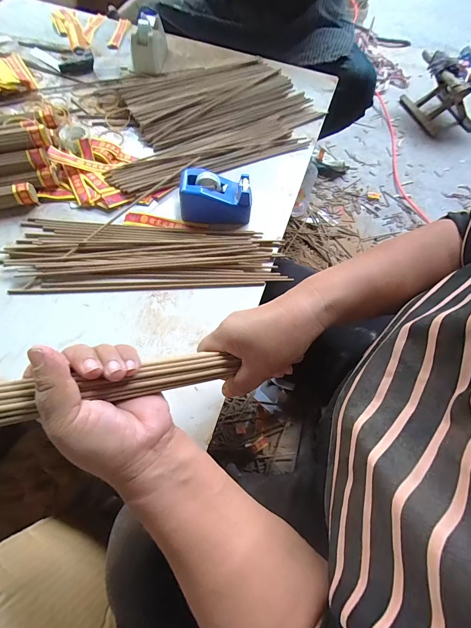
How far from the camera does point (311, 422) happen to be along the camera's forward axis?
2.354 feet

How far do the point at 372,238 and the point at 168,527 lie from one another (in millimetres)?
1028

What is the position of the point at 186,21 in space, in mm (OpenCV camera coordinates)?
(-121, -719, 742)

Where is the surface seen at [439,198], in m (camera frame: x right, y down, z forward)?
(0.744, -0.421, 1.101)

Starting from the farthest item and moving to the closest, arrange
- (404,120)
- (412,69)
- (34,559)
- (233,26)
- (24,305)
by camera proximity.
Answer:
(412,69), (404,120), (233,26), (24,305), (34,559)

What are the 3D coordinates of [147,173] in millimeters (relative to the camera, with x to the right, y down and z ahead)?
(-133, -214, 458)

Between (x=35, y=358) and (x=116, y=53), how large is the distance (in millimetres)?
767

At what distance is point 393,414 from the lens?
0.196 m

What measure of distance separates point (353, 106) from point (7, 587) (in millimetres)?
1013

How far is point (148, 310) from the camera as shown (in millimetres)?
374

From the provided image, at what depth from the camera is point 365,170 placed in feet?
3.749

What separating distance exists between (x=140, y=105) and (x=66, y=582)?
674mm

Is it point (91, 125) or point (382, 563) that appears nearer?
point (382, 563)

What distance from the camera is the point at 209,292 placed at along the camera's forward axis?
39.1 cm

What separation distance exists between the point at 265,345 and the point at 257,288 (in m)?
0.167

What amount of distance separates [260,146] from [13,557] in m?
0.623

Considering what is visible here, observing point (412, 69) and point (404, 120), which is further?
point (412, 69)

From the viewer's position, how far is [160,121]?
52.2 cm

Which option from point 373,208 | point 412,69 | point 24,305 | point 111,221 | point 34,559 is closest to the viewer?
point 34,559

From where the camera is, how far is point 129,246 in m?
0.409

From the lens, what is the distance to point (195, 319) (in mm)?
374

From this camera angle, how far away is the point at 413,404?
7.65 inches

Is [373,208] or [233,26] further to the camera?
[373,208]
